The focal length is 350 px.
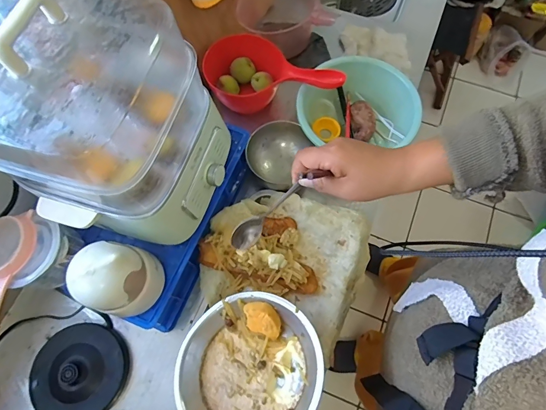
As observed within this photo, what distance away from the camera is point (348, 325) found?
1313 millimetres

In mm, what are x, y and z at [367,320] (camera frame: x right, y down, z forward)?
(368, 450, 1326)

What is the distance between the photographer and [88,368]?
22.23 inches

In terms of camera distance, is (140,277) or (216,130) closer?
(140,277)

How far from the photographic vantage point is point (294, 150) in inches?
26.32

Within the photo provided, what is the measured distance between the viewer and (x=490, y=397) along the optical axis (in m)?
0.258

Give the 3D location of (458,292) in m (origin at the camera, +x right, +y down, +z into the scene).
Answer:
(0.213, 0.100, 0.384)

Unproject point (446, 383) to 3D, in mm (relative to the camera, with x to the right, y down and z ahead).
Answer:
(182, 187, 352)

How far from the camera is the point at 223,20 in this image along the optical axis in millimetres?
758

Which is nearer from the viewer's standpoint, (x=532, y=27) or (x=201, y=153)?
(x=201, y=153)

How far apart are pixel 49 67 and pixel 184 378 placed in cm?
38.5

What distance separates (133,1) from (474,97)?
1797 mm

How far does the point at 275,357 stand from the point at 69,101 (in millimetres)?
383

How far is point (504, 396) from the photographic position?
0.832 ft

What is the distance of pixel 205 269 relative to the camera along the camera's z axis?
0.587 m

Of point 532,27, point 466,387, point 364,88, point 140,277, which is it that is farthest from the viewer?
point 532,27

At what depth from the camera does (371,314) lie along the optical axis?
4.384 ft

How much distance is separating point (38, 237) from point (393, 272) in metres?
0.789

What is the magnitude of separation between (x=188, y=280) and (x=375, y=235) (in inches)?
40.62

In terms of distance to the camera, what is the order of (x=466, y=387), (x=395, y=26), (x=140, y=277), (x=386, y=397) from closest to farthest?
(x=466, y=387), (x=386, y=397), (x=140, y=277), (x=395, y=26)

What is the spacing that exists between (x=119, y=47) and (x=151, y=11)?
0.197 feet

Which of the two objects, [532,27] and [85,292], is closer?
[85,292]

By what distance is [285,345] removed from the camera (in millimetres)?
477
